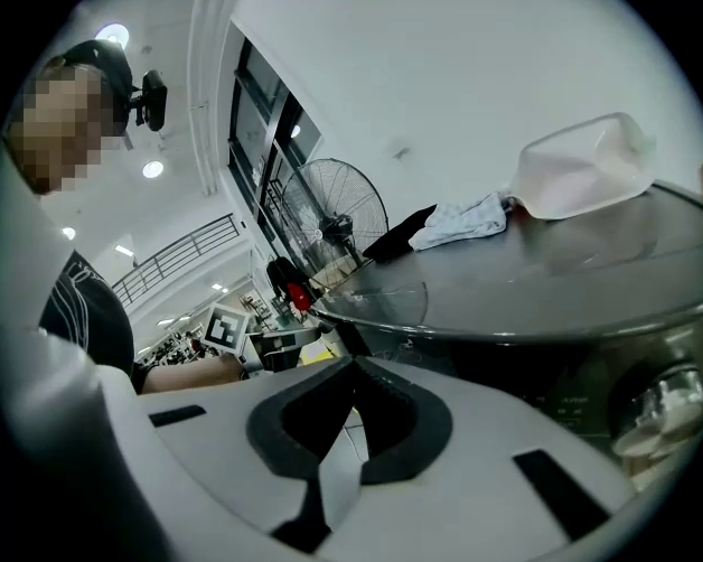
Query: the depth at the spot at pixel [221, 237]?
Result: 447.4 centimeters
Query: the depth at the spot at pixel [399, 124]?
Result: 62.3 centimeters
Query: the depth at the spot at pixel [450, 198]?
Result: 67.5 centimeters
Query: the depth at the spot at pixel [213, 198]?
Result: 439.1 centimeters
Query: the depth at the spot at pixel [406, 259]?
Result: 30.6 centimeters
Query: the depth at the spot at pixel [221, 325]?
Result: 21.7 centimeters
